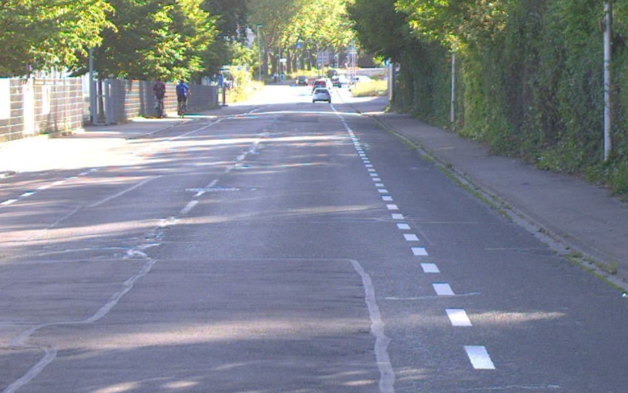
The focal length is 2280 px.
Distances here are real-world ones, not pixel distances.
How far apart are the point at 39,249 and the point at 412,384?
10560 millimetres

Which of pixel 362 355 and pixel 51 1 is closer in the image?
pixel 362 355

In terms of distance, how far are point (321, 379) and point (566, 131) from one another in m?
30.5

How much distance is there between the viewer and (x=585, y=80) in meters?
36.2

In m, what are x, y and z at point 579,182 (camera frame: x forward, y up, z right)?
(34.27, 0.20, 3.98)

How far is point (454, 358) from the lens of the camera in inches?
512

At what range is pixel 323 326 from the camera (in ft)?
47.3

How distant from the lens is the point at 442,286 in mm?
17403

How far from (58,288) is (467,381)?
5978mm

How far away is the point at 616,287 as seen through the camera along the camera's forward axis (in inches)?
698

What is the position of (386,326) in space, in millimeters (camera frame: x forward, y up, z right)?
(14553, -819, 462)

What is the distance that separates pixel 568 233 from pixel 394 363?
11736mm

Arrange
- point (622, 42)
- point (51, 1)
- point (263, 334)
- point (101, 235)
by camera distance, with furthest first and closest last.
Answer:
point (51, 1) → point (622, 42) → point (101, 235) → point (263, 334)

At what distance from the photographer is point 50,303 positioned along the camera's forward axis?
16.1 m

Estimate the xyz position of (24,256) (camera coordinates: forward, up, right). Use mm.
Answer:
(21053, -550, -2663)

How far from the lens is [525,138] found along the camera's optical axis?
47.4 meters

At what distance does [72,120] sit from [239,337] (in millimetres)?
53889

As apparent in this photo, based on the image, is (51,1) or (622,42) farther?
(51,1)

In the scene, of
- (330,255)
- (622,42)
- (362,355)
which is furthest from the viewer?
(622,42)

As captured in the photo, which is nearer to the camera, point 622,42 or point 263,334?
point 263,334

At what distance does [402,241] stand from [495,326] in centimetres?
807

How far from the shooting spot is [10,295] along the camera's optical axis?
16.8 m

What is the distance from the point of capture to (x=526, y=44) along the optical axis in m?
49.2
